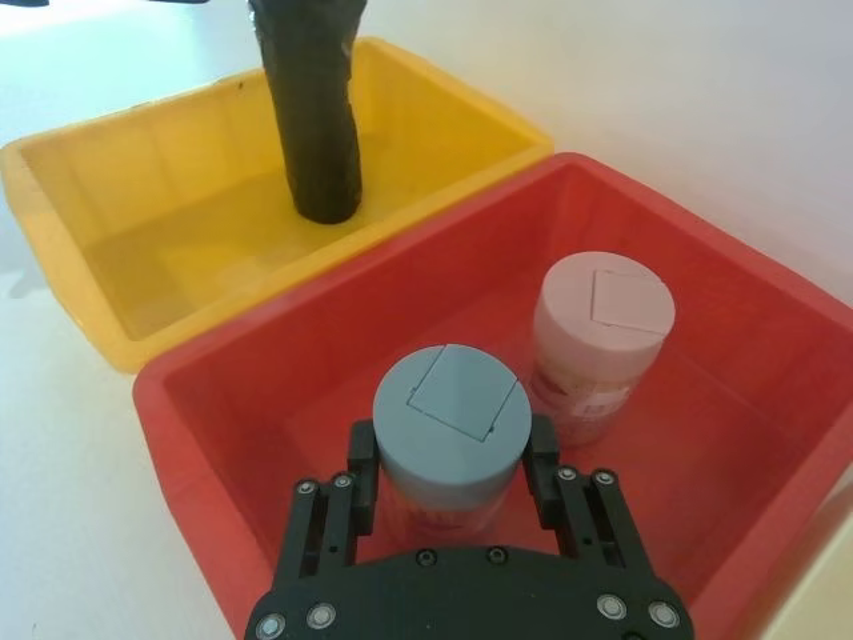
Could a parallel gripper set to 0.02 meters close around the grey-capped jar at [448, 427]?
No
What's the depth to the pink-capped jar at [599, 342]? [m]
0.165 meters
For a 0.06 meters opening, is the pink-capped jar at [599, 342] narrow enough?
Yes
Tell me the actual length of the pink-capped jar at [599, 342]. [m]
0.062 meters
Find the real distance, not the image one, between the pink-capped jar at [599, 342] and the grey-capped jar at [448, 427]. [m]
0.056 meters
